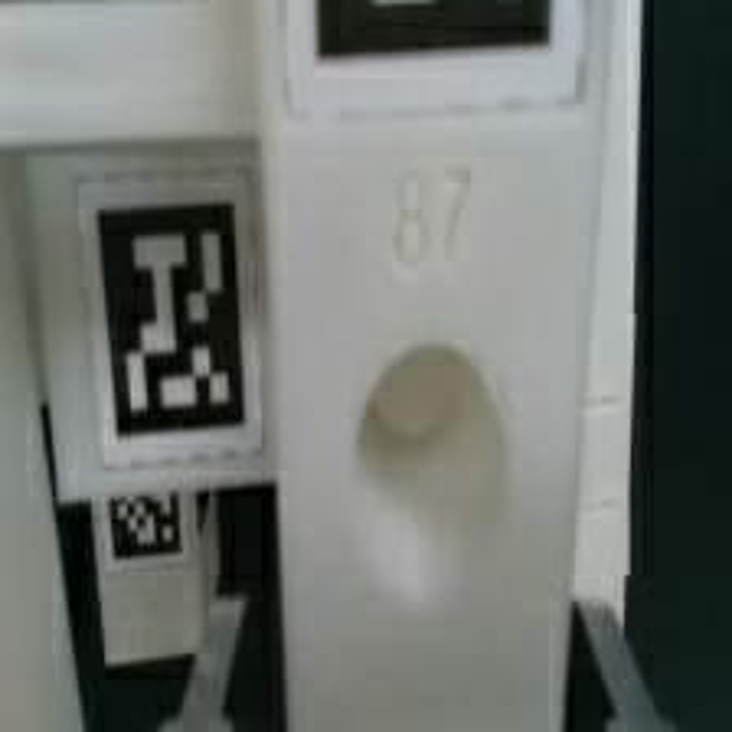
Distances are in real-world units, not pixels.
**Question:** How far apart, point to point, are pixel (668, 302) and pixel (687, 207)? Tell me briefly.
**Answer:** Around 0.020 m.

**Question:** Estimate the real-world distance between pixel (651, 321) and pixel (697, 498). Tell me briefly.
**Answer:** Somewhere around 0.047 m.

**Question:** Give the depth of pixel (710, 416) relative to the camera. Tell me briefly.
**Answer:** Roughly 0.199 m.

